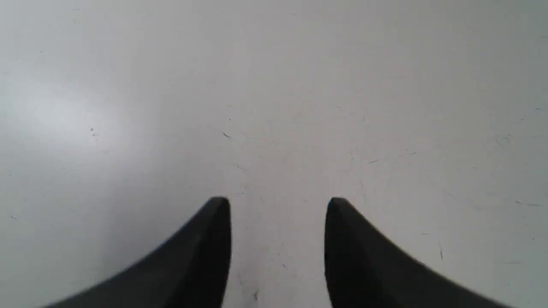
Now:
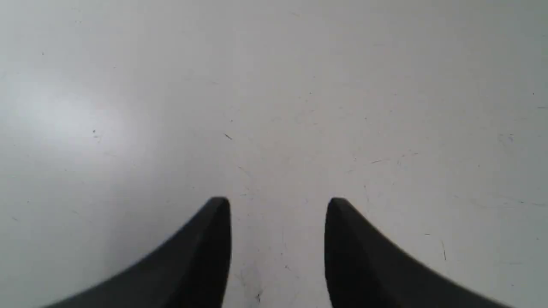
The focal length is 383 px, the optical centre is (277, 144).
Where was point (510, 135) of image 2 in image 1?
[507, 135]
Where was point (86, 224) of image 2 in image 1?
[84, 223]
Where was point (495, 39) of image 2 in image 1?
[493, 40]
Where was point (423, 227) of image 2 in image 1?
[420, 227]
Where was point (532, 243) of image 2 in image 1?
[528, 243]
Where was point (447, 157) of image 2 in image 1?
[444, 157]
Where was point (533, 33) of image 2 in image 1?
[530, 34]
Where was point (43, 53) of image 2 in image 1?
[41, 51]
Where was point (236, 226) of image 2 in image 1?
[234, 225]
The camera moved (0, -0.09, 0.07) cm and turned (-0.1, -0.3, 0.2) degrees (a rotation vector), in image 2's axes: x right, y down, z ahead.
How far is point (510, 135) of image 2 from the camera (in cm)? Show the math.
Match in image 1: (507, 135)
Lens distortion: small
Without the rotation = (507, 135) rotated by (0.1, 0.3, -0.2) degrees = (510, 133)
Disparity in y = 133 − 135 = -2 px, too small to triangulate
Depth by eye ≈ 32.2 cm
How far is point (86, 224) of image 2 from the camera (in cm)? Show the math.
Match in image 1: (84, 223)
Lens distortion: small
Without the rotation = (84, 223) rotated by (0.1, 0.3, -0.2) degrees = (87, 223)
Disparity in x = 87 − 86 = 1 px, too small to triangulate
Depth by eye ≈ 31.2 cm
